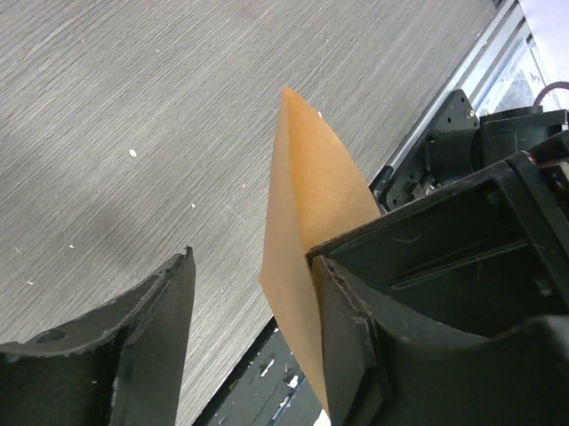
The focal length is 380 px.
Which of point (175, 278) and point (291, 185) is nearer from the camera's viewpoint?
point (175, 278)

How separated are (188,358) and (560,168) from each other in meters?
0.293

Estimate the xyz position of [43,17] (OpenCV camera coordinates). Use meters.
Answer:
(-0.162, -0.132, 0.247)

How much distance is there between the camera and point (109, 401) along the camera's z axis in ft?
0.196

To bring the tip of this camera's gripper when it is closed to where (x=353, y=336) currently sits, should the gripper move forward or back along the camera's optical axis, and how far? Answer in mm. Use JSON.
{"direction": "back", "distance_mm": 65}

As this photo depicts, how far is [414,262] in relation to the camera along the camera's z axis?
13.6 cm

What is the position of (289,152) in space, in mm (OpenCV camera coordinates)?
(2, -25, 156)

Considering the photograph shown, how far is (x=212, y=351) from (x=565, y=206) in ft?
0.935

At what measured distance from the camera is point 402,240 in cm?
13.6

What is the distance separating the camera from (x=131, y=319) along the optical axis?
8.0 cm

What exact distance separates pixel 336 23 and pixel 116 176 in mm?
267

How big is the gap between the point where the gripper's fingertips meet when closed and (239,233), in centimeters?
19.0

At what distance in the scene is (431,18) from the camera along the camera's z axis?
47.5 centimetres

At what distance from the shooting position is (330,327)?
108mm

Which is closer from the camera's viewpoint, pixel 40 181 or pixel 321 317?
pixel 321 317

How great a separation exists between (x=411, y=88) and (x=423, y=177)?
0.107 metres

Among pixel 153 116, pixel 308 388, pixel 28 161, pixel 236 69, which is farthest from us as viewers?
pixel 308 388

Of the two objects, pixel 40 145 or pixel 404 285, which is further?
pixel 40 145

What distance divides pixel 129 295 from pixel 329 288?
5.4cm

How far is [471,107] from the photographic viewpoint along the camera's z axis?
51.0 cm

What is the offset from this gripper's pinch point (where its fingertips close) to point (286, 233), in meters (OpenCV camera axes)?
(0.012, -0.010, 0.011)

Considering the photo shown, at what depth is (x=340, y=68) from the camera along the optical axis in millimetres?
397

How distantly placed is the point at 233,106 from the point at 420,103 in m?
0.253

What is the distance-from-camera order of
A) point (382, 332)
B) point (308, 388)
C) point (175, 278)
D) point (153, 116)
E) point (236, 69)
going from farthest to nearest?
point (308, 388) > point (236, 69) > point (153, 116) > point (175, 278) > point (382, 332)

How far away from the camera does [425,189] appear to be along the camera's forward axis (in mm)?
460

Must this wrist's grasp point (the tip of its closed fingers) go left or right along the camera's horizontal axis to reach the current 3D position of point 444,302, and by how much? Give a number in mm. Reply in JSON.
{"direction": "right", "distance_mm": 66}

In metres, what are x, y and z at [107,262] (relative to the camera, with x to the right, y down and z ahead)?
(-0.131, 0.036, 0.275)
